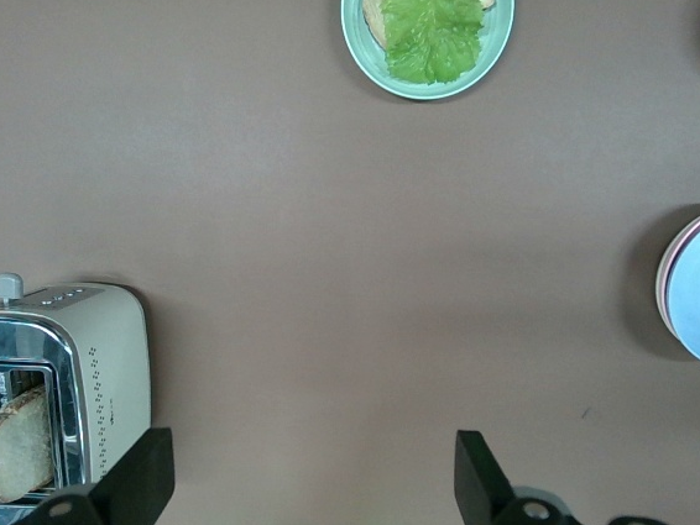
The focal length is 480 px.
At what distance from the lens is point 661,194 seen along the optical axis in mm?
611

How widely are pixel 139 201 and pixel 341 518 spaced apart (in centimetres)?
52.5

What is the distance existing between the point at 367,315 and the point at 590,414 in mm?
339

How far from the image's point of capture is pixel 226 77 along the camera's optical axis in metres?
0.60

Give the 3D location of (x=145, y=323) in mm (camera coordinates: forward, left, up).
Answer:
(639, 276, -82)

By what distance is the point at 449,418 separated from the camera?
2.156 feet

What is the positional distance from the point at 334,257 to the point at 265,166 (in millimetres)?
146

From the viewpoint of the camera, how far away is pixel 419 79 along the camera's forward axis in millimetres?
580

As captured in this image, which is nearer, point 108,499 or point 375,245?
point 108,499

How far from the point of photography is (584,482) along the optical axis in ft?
2.20

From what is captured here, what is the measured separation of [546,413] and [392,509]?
0.846 ft

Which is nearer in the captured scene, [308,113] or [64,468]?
[64,468]

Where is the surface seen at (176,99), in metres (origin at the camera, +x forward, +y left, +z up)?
(0.600, 0.217, 0.204)

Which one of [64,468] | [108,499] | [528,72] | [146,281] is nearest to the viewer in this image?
[108,499]

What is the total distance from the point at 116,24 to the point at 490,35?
451 mm

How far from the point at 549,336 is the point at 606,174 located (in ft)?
0.72

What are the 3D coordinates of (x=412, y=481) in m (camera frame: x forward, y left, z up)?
(0.672, -0.089, -0.312)

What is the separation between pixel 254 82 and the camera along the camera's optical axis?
596mm

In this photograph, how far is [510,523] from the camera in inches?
3.92

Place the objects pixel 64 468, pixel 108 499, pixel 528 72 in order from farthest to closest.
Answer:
pixel 528 72 > pixel 64 468 > pixel 108 499

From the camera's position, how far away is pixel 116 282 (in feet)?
2.08

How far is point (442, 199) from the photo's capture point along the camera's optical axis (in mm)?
614

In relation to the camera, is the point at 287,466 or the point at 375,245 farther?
the point at 287,466
